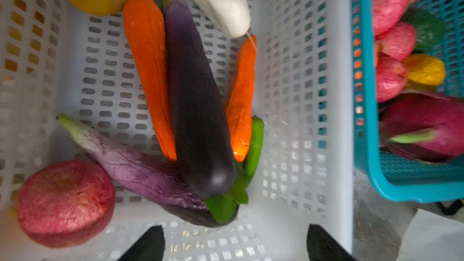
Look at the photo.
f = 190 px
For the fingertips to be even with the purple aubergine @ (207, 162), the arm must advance 6 centimeters.
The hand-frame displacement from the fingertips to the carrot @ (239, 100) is 0 centimeters right, 3 centimeters up and 12 centimeters forward.
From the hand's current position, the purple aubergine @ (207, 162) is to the left.
